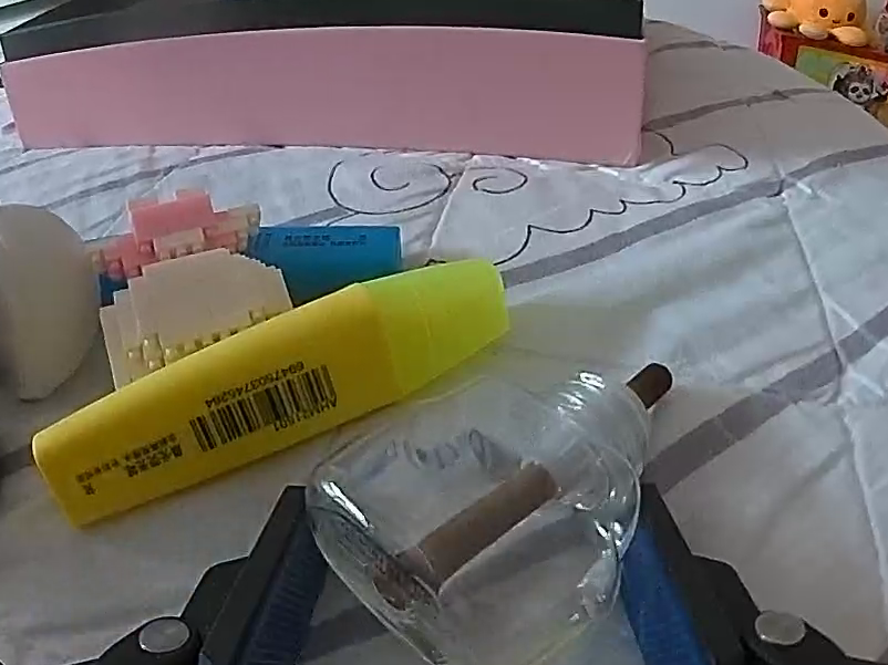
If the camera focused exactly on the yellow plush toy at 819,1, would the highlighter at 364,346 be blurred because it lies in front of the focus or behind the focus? in front of the focus
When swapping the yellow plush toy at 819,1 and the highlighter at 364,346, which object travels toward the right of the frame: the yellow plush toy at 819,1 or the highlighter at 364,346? the highlighter
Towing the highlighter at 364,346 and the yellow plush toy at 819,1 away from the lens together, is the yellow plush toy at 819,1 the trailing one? no
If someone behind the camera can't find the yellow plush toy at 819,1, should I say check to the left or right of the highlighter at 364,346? right
